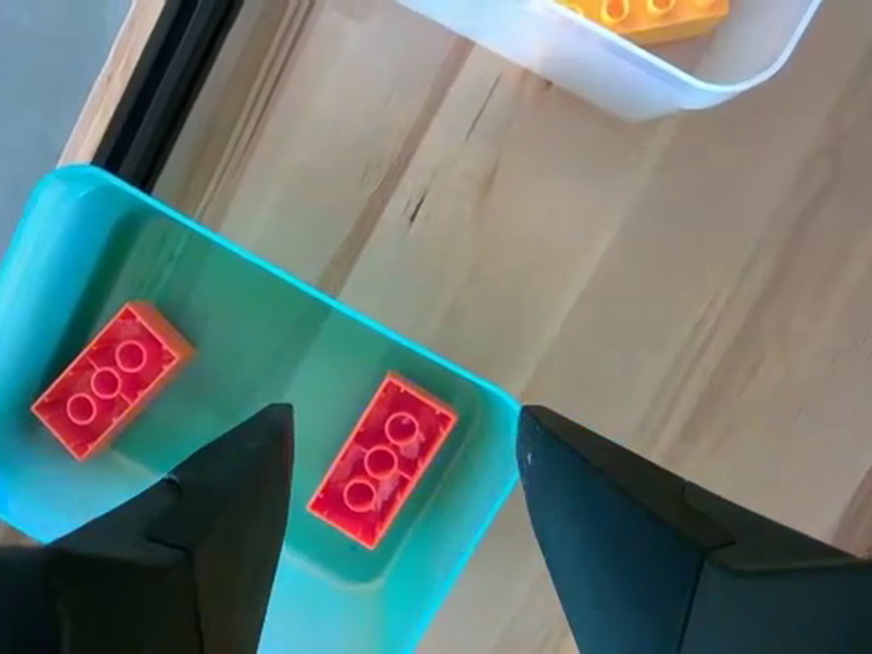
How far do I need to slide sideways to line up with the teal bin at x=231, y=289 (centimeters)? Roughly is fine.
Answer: 7 cm left
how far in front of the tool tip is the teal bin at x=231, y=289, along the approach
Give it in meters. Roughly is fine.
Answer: ~0.15 m
